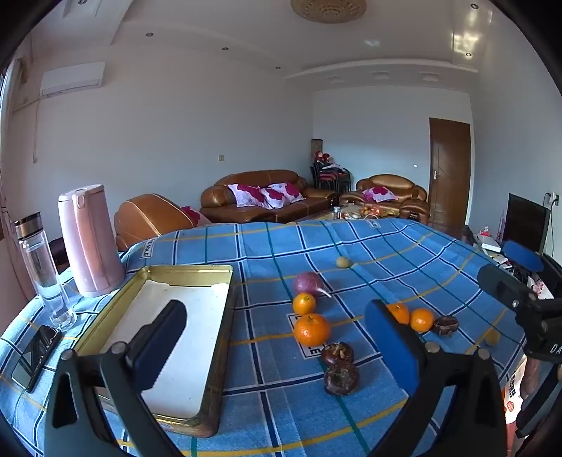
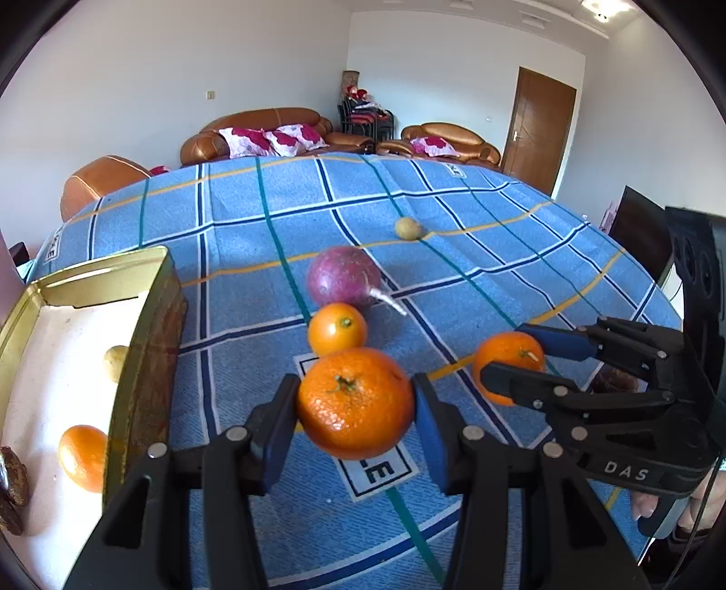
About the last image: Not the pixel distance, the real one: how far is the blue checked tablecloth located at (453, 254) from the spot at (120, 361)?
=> 0.31 meters
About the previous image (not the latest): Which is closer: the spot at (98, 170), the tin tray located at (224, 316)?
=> The tin tray located at (224, 316)
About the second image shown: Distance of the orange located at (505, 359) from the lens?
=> 0.14 meters
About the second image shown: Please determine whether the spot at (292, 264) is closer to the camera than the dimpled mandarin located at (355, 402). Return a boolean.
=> False
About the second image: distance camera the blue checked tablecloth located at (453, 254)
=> 0.28 meters
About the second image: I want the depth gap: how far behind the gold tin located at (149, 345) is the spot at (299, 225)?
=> 0.17 meters
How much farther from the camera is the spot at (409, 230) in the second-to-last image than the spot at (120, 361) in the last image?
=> 0.43 meters
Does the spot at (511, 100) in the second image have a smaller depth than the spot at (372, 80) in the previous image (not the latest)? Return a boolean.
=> True
